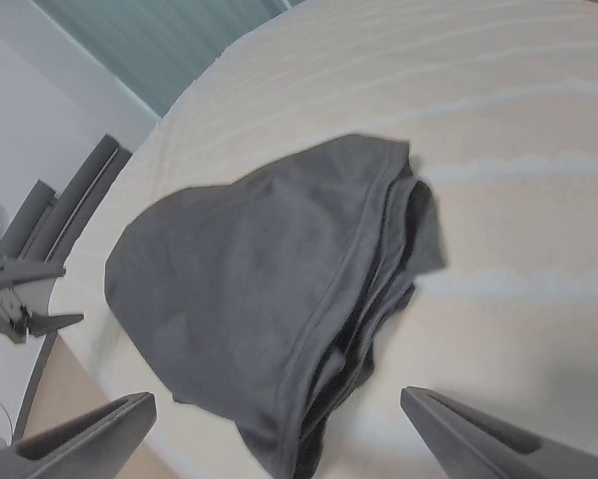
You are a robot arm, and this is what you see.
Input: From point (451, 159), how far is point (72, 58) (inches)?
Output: I get 106.8 in.
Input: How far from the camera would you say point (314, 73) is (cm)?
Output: The camera is 37.0 cm from point (314, 73).
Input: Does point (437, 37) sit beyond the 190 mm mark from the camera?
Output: yes
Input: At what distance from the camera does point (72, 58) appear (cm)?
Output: About 149.3 cm from the camera.
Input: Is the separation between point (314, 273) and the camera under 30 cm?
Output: yes
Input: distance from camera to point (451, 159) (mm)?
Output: 171 mm from the camera.
